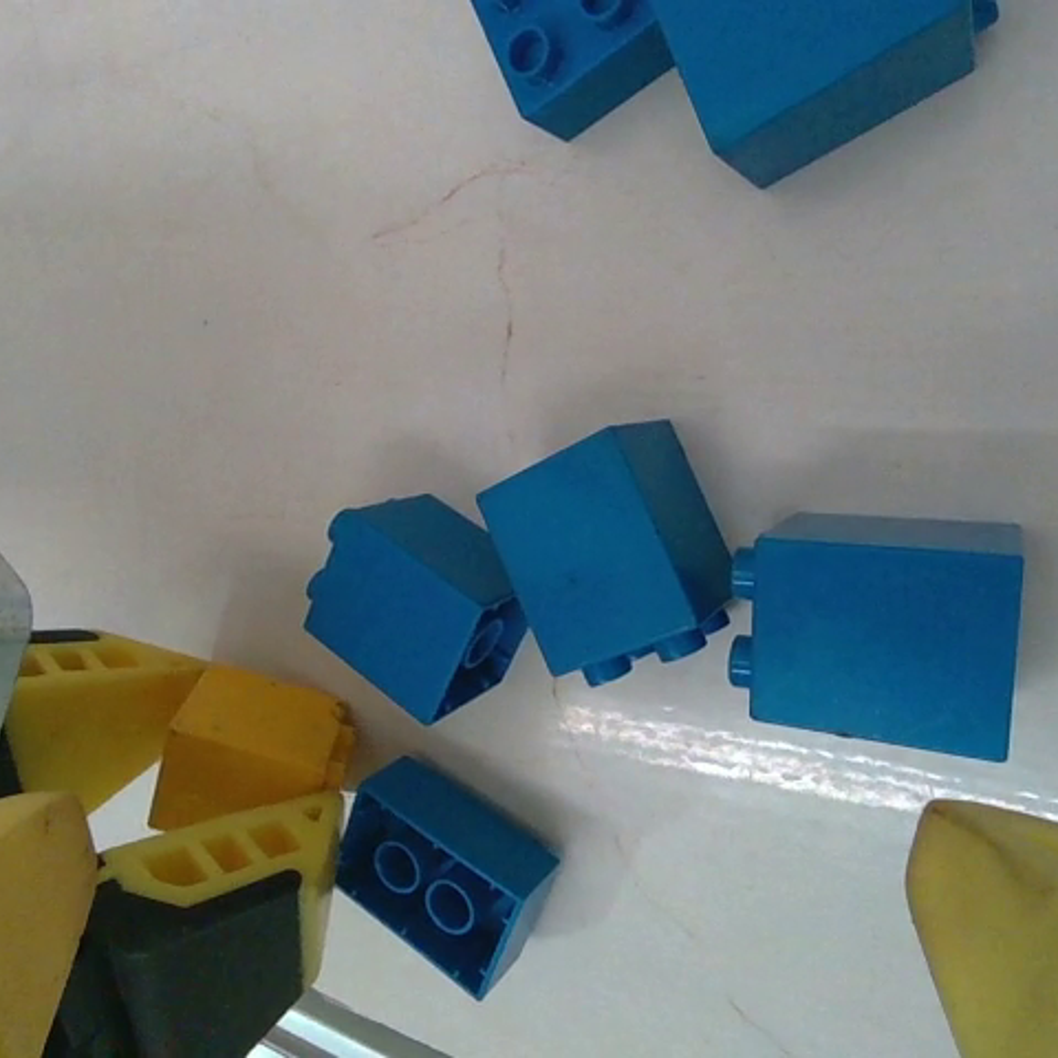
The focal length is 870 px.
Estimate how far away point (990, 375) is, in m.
0.15
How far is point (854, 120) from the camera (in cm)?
14.3
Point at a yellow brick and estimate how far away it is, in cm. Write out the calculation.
Pixel: (256, 739)
Edge pixels: (166, 740), (339, 784)
Apparent size = sqrt((339 - 166)**2 + (784 - 740)**2) = 179 px
Real size ~ 4.3 cm
Distance = focal length * real size / apparent size = 870 * 4.3 / 179 = 20.9 cm
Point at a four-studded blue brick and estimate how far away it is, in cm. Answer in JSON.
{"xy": [413, 607], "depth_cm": 18.0}
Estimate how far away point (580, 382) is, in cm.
18.6
